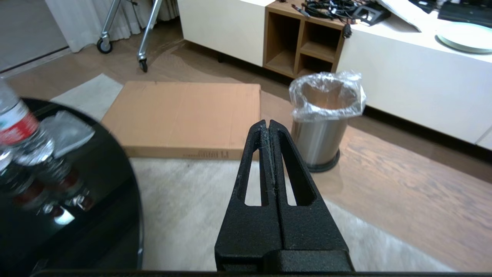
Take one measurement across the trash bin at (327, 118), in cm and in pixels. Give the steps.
Physical size ≈ 37.4 cm
Opposite edges: (326, 72), (330, 168)
Size in pixels = √((330 - 326)² + (168 - 72)²) = 96 px
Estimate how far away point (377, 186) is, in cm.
95.8
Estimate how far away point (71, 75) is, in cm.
154.9
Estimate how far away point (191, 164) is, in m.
1.04
